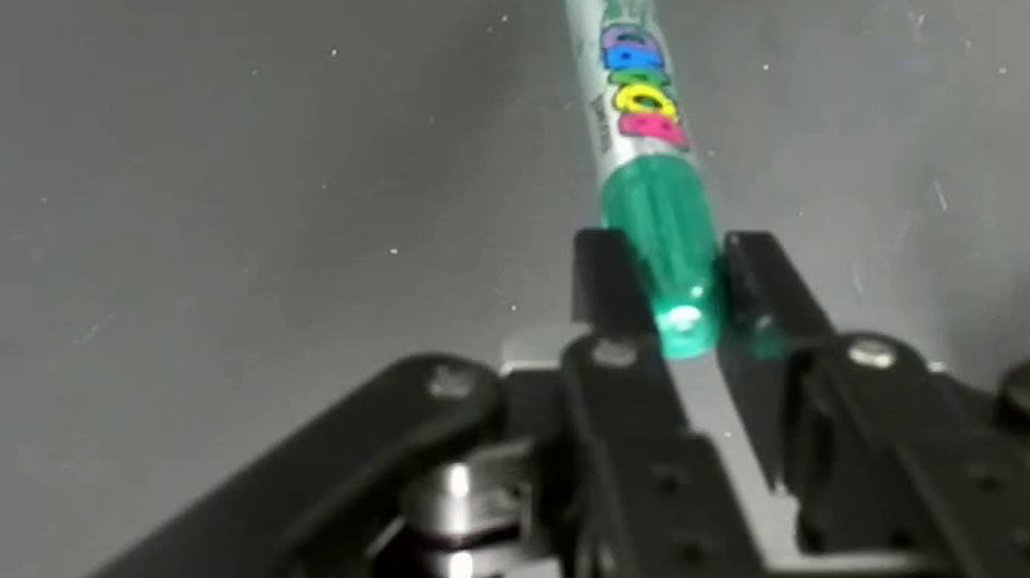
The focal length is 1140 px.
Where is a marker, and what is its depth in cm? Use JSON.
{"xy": [639, 81], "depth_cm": 20.0}
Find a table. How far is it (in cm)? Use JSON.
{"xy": [222, 126], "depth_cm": 36.7}
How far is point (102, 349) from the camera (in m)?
0.37
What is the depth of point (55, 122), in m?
0.38
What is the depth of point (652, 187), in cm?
17.8
